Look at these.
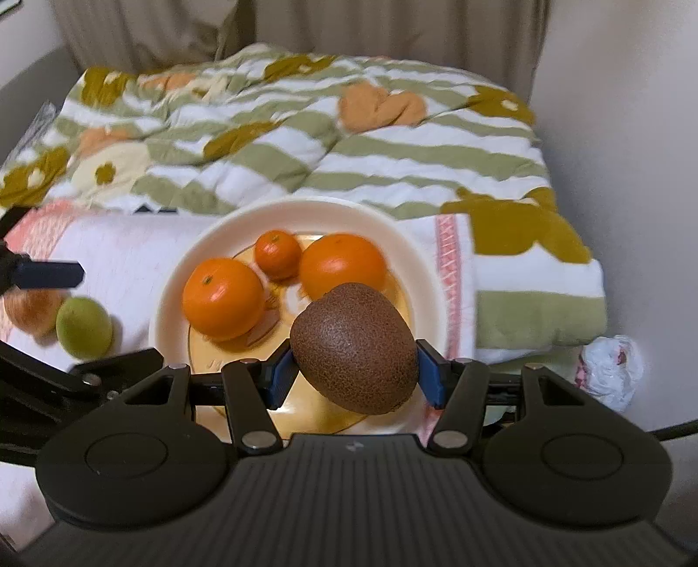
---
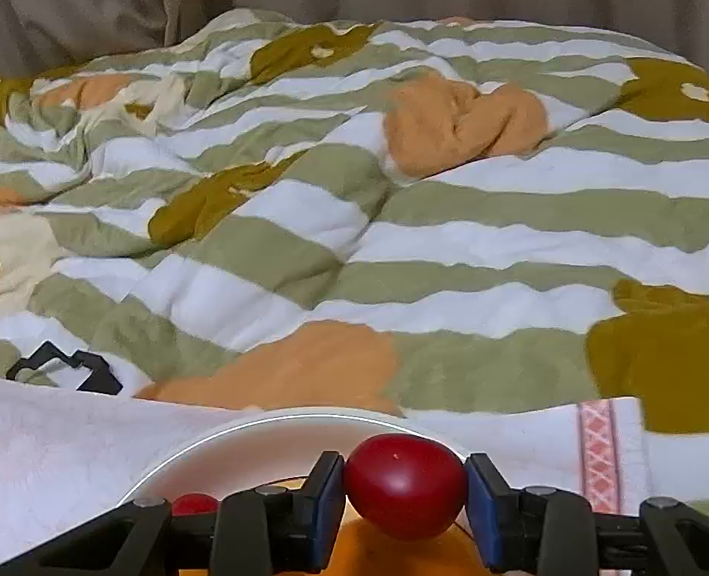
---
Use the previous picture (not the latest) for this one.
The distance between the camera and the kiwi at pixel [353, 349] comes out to 12 cm.
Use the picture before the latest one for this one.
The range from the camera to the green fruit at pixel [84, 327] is 19 cm.
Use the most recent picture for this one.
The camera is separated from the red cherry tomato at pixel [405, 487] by 13 cm.
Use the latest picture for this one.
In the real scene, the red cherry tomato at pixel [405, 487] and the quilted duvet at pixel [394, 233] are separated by 52 cm, point to point.
